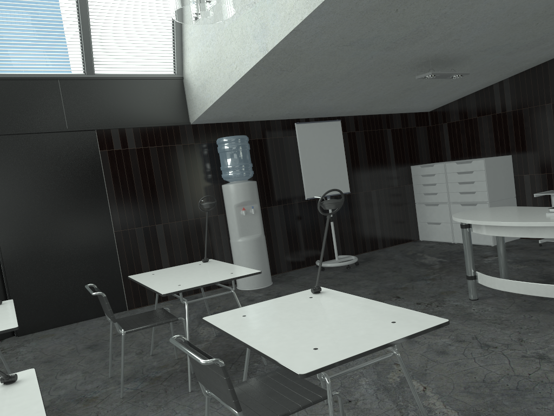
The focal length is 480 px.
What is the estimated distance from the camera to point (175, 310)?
5.05 meters

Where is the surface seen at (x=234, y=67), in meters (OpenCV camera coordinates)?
(-0.40, -1.32, 4.51)

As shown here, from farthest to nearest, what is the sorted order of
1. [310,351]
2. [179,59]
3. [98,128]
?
[179,59]
[98,128]
[310,351]

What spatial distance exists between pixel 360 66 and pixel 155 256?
3.01m

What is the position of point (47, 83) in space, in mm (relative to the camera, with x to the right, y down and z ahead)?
(-2329, -1268, 4877)

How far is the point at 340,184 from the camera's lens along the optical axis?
6212mm

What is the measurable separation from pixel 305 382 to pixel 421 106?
5977mm

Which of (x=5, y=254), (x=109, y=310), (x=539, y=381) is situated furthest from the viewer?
(x=5, y=254)

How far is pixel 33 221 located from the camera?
4.80m

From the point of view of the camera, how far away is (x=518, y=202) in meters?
6.60

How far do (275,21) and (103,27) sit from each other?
87.9 inches

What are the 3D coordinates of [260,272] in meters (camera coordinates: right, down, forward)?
(-0.11, 0.44, 3.26)

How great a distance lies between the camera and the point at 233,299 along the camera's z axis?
17.2ft

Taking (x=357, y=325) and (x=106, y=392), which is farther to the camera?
(x=106, y=392)

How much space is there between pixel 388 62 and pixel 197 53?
201 centimetres

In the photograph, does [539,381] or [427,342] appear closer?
[539,381]

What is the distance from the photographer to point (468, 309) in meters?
3.98

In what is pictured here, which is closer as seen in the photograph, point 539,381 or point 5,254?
point 539,381

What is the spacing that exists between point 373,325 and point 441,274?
3.57 metres

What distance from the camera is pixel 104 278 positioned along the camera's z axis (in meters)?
5.16

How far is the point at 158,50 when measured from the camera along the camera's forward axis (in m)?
5.38

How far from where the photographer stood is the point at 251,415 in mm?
1833

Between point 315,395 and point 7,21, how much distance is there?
459cm
